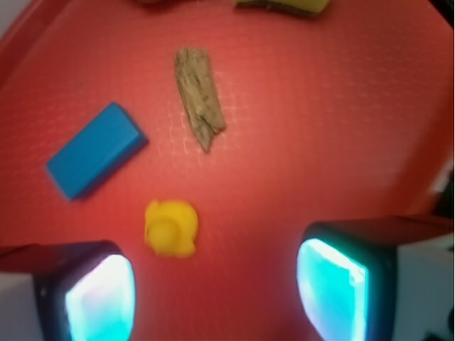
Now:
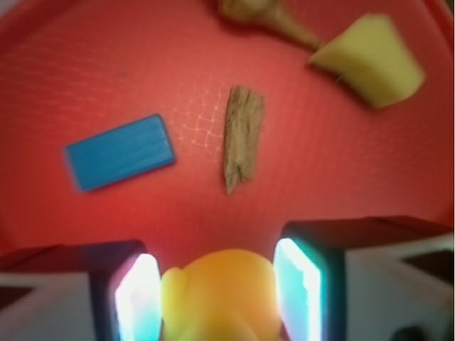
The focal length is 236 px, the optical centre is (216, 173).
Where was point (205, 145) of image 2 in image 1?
[170, 115]
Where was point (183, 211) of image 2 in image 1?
[172, 185]
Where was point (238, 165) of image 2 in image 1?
[201, 116]
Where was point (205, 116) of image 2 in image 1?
[160, 89]
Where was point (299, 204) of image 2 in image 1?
[284, 136]
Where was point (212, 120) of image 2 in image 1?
[168, 90]
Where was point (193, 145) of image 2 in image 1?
[158, 120]
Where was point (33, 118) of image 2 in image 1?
[20, 154]
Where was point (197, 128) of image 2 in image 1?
[157, 104]
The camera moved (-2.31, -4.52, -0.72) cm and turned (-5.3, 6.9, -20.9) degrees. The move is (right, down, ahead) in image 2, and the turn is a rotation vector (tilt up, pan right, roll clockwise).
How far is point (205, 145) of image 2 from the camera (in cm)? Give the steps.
In image 1: (170, 115)
Lens distortion: small
Without the rotation = (170, 115) rotated by (5.3, -6.9, 20.9) degrees = (168, 71)
Parallax in y = 71 - 145 = -74 px
Pixels from centre = 71 - 173 = -102 px
Depth = (focal length × move down - pixels from centre × move ahead) / parallax = (236 × (-4.52) - (-102) × (-0.72)) / (-74) = (-1066.72 - 73.44) / (-74) = -1140.16 / (-74) = 15.4 cm
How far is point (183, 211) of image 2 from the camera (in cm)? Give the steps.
In image 1: (172, 185)
Lens distortion: small
Without the rotation = (172, 185) rotated by (5.3, -6.9, 20.9) degrees = (145, 141)
Parallax in y = 141 - 211 = -70 px
Pixels from centre = 141 - 173 = -32 px
Depth = (focal length × move down - pixels from centre × move ahead) / parallax = (236 × (-4.52) - (-32) × (-0.72)) / (-70) = (-1066.72 - 23.04) / (-70) = -1089.76 / (-70) = 15.6 cm
